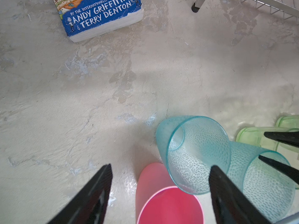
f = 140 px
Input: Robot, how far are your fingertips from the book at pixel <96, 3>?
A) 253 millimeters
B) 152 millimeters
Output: A) 253 millimeters
